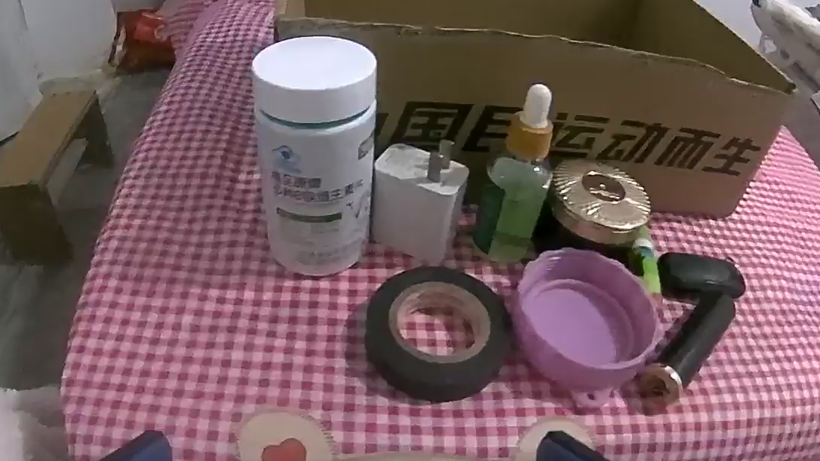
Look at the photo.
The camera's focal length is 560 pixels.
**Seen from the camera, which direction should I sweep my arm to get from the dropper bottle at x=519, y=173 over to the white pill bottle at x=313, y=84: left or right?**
left

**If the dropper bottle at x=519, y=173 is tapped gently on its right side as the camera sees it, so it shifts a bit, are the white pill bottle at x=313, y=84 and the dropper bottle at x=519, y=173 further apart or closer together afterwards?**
closer together

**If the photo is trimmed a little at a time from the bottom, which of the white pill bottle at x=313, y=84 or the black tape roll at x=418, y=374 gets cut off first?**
the black tape roll

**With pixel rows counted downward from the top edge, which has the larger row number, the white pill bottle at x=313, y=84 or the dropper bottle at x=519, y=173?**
the dropper bottle

